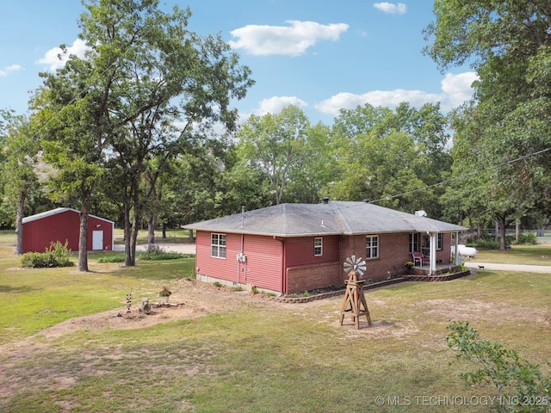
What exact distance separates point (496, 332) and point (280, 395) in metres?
7.13

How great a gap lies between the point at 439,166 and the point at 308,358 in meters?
50.0

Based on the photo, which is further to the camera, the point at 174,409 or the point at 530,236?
the point at 530,236

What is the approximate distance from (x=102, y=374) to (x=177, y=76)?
59.4ft

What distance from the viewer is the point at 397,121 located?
61500mm

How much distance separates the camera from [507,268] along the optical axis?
76.5 ft

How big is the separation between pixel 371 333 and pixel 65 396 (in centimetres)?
738

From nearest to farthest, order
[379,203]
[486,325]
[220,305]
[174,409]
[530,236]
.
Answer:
[174,409] → [486,325] → [220,305] → [379,203] → [530,236]

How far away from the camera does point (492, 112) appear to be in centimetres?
1405

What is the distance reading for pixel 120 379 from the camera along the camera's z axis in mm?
7176

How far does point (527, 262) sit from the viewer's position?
26484mm

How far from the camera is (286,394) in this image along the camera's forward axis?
6555 mm

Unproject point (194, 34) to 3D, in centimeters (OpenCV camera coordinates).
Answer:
(-500, -1055, 2311)

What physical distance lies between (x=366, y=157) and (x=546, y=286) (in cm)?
2308

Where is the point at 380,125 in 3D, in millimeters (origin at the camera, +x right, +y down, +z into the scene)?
(16023, -12361, 57156)

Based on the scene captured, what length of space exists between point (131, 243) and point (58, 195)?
5908 mm

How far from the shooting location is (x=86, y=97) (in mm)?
20203

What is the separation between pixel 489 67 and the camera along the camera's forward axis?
15273 millimetres

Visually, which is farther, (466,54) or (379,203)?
(379,203)

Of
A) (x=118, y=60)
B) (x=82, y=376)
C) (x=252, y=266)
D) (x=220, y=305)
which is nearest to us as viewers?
(x=82, y=376)

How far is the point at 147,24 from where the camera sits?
21234 millimetres

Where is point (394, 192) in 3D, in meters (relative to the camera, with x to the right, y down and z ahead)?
(11.31, -1.35, 35.69)

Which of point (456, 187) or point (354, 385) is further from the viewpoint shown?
point (456, 187)
